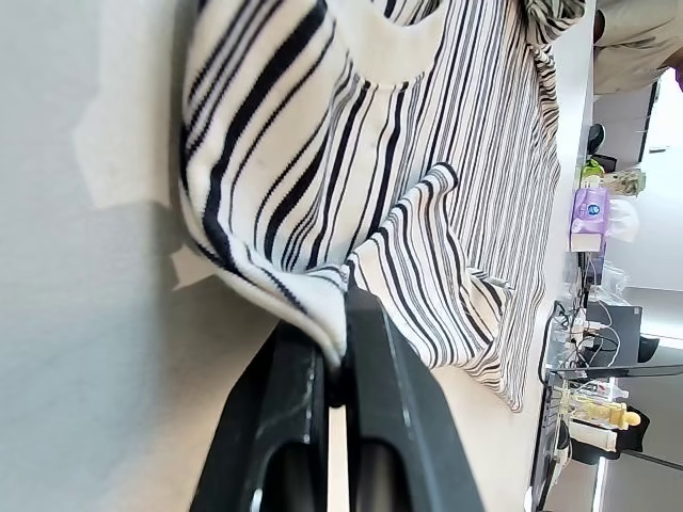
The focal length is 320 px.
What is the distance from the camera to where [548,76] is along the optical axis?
0.945ft

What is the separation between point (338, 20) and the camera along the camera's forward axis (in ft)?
0.274

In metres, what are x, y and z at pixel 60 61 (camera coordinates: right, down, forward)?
(-0.043, -0.033, 0.049)

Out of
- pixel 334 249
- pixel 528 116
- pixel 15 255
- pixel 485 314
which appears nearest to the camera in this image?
pixel 15 255

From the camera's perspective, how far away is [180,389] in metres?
0.069

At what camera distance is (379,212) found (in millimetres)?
116

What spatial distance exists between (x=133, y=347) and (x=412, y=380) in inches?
2.09

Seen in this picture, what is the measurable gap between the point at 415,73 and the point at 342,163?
0.054 metres

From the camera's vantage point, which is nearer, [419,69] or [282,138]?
[282,138]

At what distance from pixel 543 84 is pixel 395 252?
0.932ft

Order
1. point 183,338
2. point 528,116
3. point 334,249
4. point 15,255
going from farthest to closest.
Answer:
1. point 528,116
2. point 334,249
3. point 183,338
4. point 15,255

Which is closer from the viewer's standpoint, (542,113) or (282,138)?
(282,138)

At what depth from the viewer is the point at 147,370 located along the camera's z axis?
2.50 inches

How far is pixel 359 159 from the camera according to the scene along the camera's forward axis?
10.5 cm

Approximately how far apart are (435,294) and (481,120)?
0.110 metres

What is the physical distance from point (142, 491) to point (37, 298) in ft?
0.142

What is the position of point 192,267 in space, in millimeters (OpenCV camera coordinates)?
(-31, -2, 68)

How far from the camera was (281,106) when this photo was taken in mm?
72

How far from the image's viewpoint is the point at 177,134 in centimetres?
6.3

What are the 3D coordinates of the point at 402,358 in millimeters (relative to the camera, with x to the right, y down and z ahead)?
(13, 17, 65)

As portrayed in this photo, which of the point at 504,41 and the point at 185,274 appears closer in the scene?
the point at 185,274

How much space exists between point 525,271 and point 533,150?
0.118m

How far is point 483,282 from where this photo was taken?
203 mm
